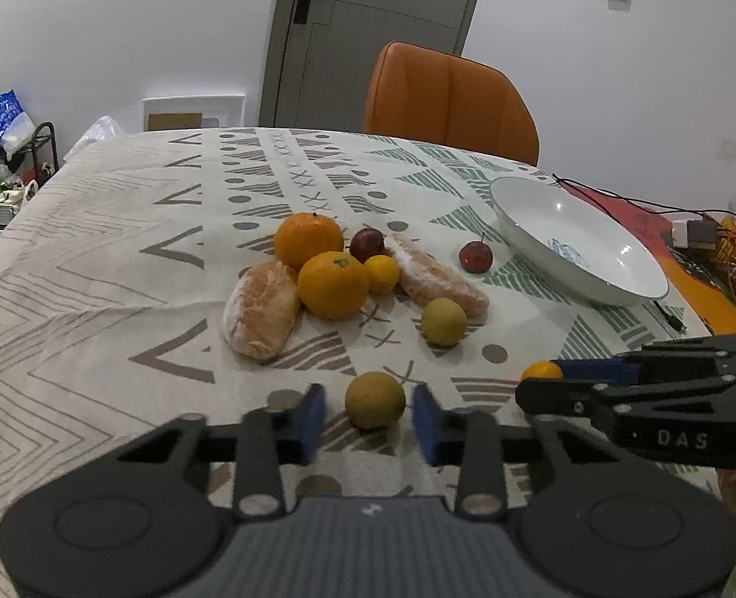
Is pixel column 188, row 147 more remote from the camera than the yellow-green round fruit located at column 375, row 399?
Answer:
yep
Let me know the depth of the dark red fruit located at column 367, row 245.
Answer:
9.6 inches
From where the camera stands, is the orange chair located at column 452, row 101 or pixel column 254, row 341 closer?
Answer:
pixel column 254, row 341
